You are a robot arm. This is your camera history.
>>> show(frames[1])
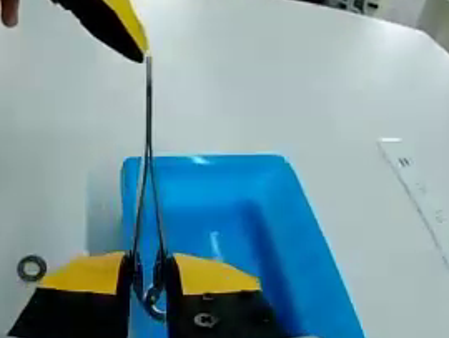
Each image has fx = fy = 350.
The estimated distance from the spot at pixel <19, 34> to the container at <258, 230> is 37 centimeters.
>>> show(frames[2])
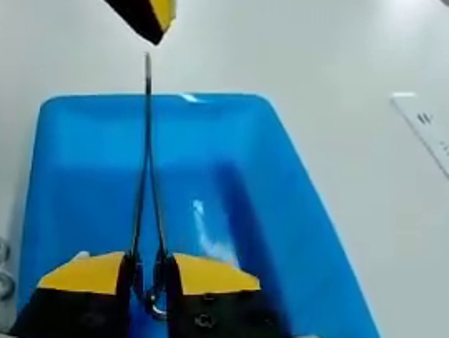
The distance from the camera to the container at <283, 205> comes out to 17 centimeters.
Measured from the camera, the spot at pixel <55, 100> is 16 centimeters away.
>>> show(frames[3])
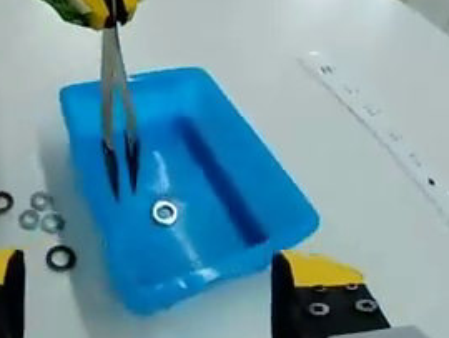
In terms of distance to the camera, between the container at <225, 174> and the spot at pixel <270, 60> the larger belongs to the spot at pixel <270, 60>.
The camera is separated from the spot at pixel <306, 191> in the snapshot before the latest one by 16 centimeters.
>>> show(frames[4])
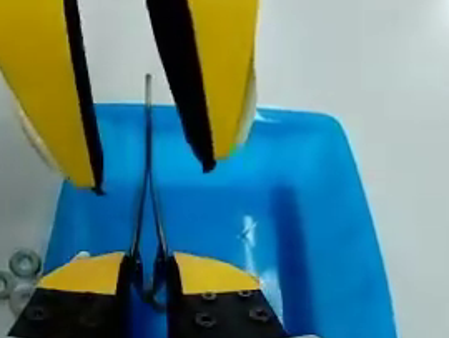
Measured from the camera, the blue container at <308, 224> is 18 centimeters away.
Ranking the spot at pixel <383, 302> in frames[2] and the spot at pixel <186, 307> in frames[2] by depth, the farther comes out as the spot at pixel <383, 302> in frames[2].
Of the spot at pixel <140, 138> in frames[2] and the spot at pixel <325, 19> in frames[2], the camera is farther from the spot at pixel <325, 19> in frames[2].
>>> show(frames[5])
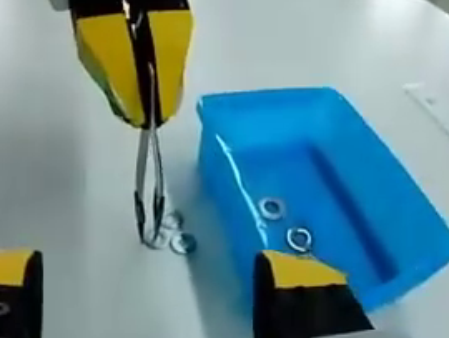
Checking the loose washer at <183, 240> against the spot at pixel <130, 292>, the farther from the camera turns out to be the loose washer at <183, 240>.
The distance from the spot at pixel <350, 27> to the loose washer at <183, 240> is 50 centimeters.
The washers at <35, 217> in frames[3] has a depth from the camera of 22 centimeters.
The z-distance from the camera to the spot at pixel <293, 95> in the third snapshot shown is 39 centimeters.
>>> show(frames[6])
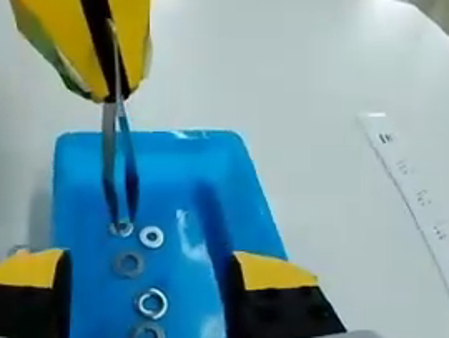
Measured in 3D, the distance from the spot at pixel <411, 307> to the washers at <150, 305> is 21 centimeters.
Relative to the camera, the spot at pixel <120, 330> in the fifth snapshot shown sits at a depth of 17 centimeters.
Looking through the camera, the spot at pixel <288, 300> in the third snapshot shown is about 9 centimeters away.
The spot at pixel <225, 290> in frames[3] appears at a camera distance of 22 centimeters.
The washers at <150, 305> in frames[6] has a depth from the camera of 20 centimeters.
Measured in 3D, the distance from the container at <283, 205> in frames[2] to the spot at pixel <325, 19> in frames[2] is 36 centimeters.
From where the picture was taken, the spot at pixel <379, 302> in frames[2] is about 18 centimeters away.
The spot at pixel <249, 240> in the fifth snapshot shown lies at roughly 19 centimeters from the camera.
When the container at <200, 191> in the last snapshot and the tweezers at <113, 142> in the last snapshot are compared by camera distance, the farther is the container.
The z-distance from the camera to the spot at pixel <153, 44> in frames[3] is 39 centimeters.
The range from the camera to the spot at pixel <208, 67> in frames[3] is 38 centimeters.
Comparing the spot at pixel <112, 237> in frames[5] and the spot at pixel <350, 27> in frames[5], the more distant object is the spot at pixel <350, 27> in frames[5].
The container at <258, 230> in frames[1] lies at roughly 27 centimeters from the camera.
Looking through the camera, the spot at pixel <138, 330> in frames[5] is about 17 centimeters away.
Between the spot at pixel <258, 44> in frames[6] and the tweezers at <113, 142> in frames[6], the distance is 36 centimeters.
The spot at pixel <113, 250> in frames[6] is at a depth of 22 centimeters.
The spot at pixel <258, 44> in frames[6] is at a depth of 44 centimeters.
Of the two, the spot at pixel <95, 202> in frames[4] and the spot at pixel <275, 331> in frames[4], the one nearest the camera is the spot at pixel <275, 331> in frames[4].
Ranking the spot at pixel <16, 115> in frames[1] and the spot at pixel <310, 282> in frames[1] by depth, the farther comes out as the spot at pixel <16, 115> in frames[1].
